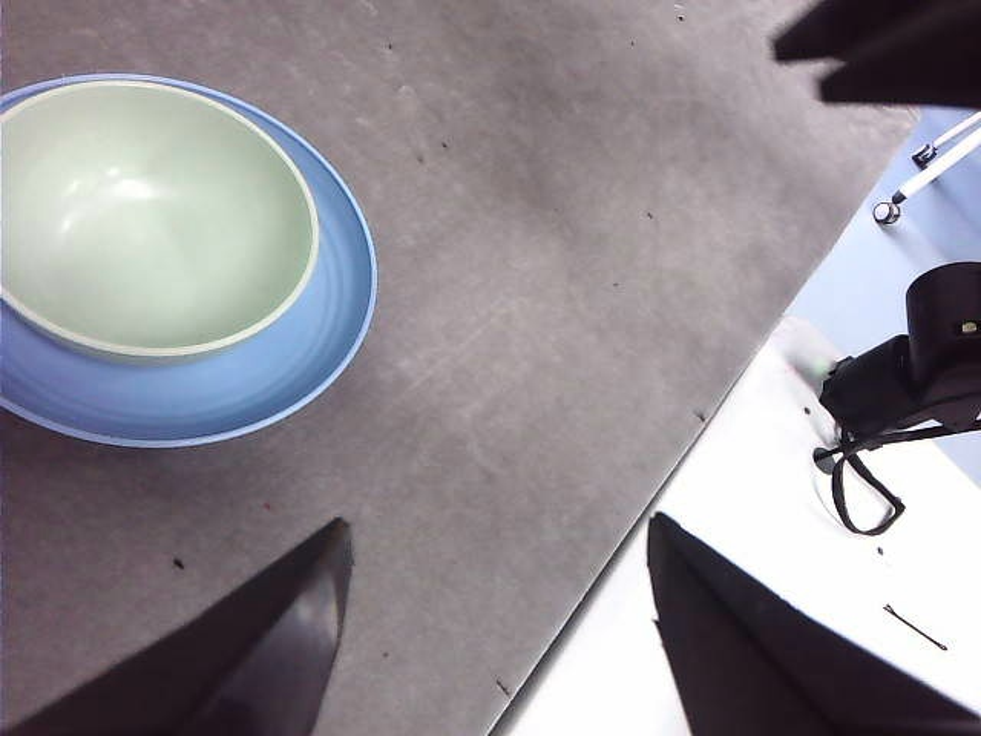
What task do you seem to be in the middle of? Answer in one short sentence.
I seem to be handling or stacking dishes on a table, though my gripper isn't holding anything yet.
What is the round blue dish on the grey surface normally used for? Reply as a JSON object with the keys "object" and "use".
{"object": "blue plate", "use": "serving or holding food"}
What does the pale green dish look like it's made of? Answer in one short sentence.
It looks like smooth, slightly shiny plastic.
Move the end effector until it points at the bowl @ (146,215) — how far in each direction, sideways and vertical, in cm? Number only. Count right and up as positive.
-16.3, +2.5
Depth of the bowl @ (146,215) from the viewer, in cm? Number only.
31.9
